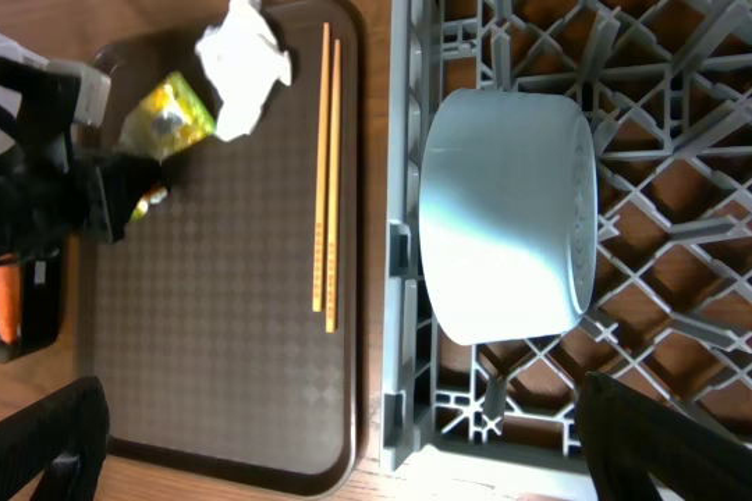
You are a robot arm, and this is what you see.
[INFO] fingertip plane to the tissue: 35 cm
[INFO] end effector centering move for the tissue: Left: 9 cm / up: 6 cm
